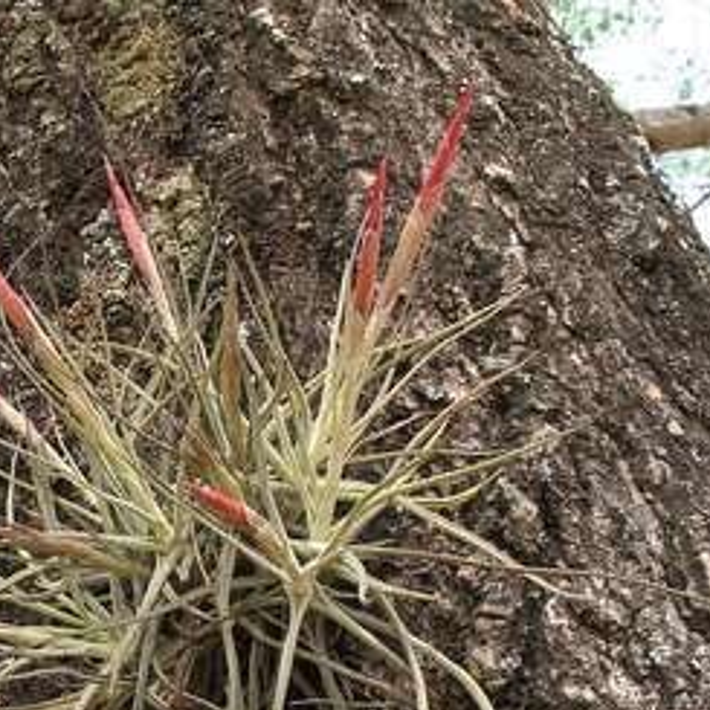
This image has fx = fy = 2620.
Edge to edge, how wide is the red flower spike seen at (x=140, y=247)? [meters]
0.01
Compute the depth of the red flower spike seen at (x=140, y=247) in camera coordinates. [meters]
1.31
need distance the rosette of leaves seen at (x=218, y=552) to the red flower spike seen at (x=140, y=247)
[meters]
0.18
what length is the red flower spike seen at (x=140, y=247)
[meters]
0.09
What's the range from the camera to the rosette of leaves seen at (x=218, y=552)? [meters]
1.22
